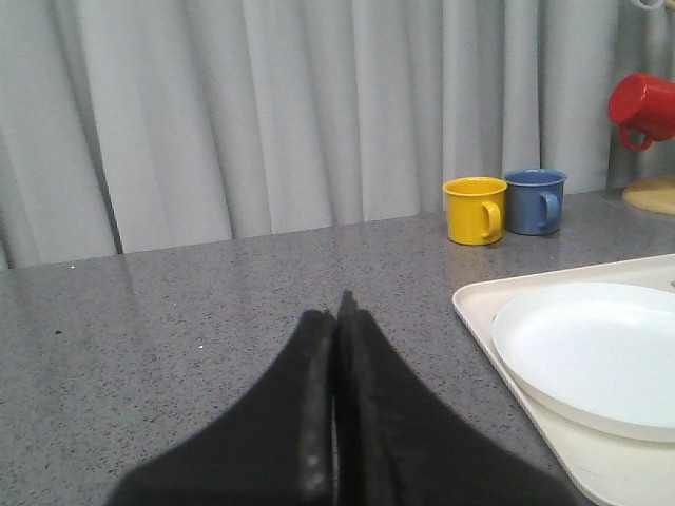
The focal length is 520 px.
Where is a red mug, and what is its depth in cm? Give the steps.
Position in the image: (640, 108)
Endpoints: (641, 73), (641, 150)
Span in the image = 150 − 73 = 77 px
True span ≈ 10.2 cm
Depth = focal length × true span / span in the image = 520 × 10.2 / 77 = 68.9 cm
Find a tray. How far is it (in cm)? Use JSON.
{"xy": [617, 471], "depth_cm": 30.5}
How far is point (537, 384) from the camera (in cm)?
38.4
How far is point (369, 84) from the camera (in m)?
0.707
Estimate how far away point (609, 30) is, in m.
0.722
